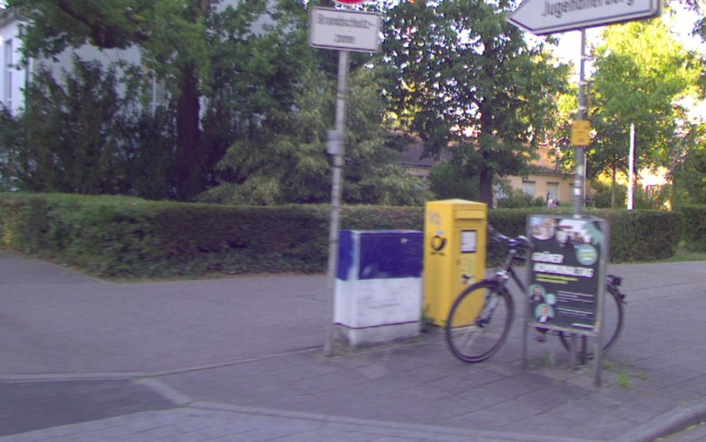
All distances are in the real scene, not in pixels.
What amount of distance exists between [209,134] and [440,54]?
8486 millimetres

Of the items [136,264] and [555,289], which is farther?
[136,264]

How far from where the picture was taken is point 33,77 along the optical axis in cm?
1895

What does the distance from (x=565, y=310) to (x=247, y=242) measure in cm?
650

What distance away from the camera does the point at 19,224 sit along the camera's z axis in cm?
1454

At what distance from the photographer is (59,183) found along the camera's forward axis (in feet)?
57.9

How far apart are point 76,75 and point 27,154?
93.9 inches

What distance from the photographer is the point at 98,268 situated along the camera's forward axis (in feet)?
36.2

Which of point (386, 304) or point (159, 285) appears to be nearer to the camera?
point (386, 304)

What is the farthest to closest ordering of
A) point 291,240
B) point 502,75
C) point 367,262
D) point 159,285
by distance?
point 502,75 → point 291,240 → point 159,285 → point 367,262

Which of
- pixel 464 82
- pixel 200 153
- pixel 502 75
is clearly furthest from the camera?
pixel 464 82

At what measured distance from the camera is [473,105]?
90.5 feet

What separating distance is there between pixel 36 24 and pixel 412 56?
12618 mm

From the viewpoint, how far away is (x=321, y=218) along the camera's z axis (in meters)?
11.9

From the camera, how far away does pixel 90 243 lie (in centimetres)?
1144

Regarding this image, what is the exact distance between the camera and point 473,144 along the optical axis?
2535 cm

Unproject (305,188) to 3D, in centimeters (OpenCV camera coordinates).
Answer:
(-108, -71, 1683)

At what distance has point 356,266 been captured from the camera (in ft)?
21.6

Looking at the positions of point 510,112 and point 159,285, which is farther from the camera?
point 510,112

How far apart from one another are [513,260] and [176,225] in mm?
5981

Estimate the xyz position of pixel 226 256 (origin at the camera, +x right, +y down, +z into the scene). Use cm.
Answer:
(-191, 51, 1127)

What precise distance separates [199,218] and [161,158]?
25.8 ft

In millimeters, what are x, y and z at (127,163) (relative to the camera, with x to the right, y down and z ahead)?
(-5881, -1459, 19629)
